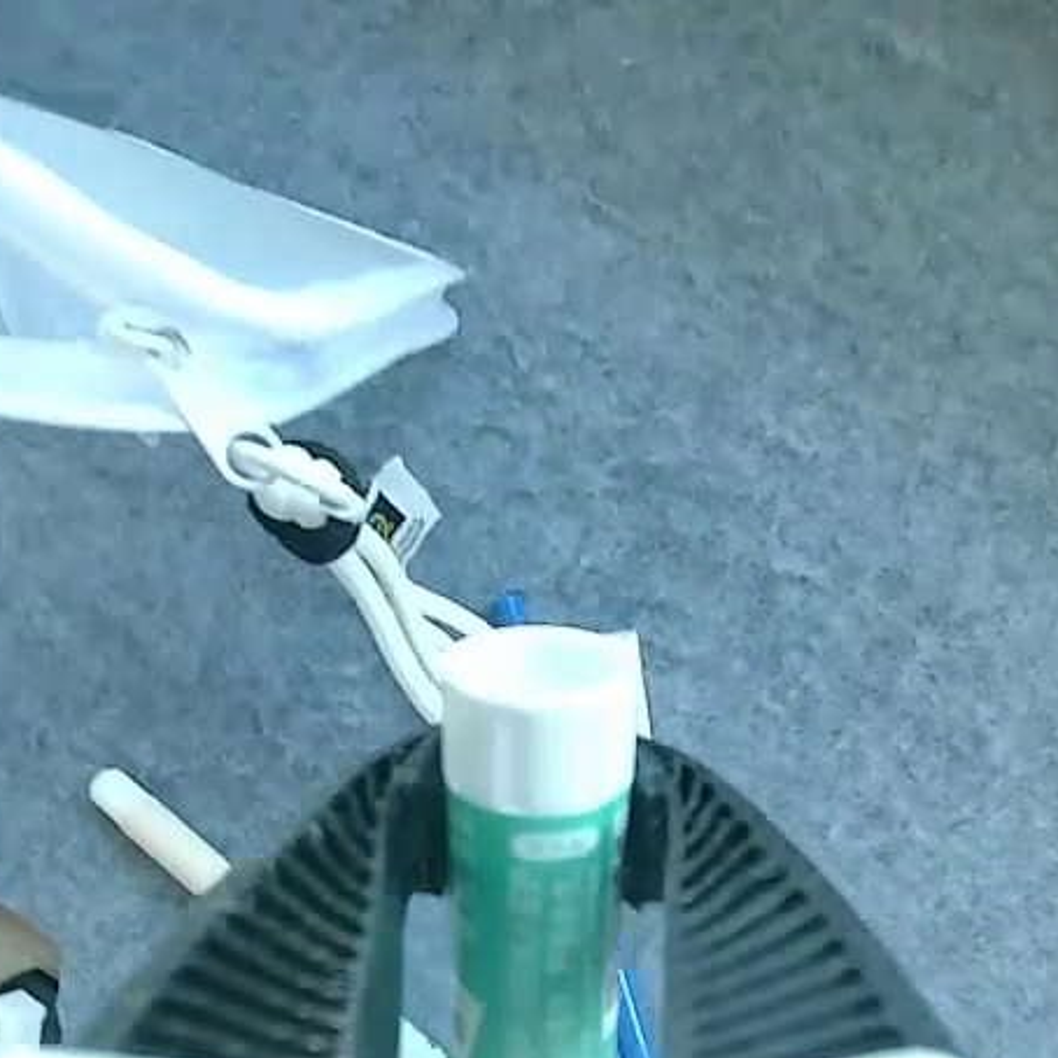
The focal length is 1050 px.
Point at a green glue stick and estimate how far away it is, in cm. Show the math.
Position in the image: (534, 912)
Edges: (450, 871), (618, 871)
Span in pixels = 618 - 450 = 168 px
Actual span ~ 1.9 cm
Depth = focal length * actual span / span in pixels = 1050 * 1.9 / 168 = 11.9 cm
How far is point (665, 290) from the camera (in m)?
0.340
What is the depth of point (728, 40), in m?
0.360
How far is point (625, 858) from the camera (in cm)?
12.0
